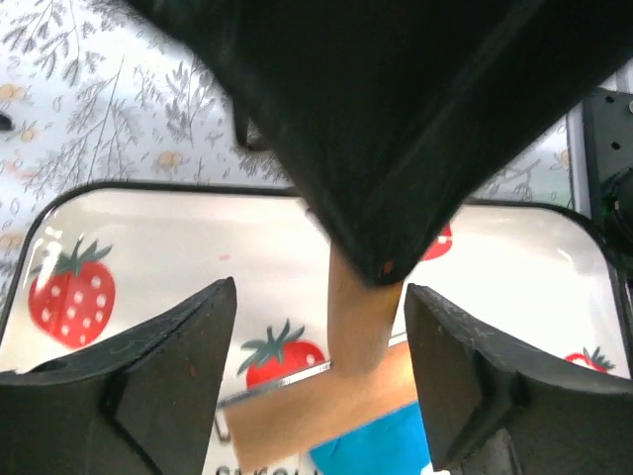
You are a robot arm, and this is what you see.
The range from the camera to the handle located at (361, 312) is 4.9 in.
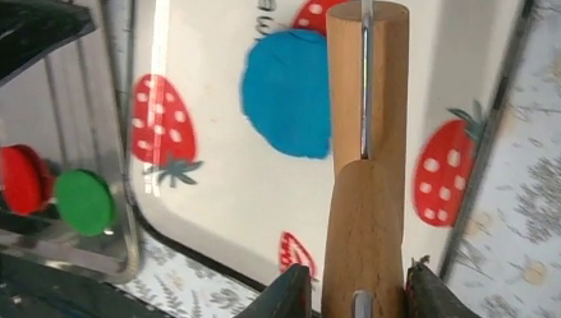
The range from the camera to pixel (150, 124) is 17.7 in.
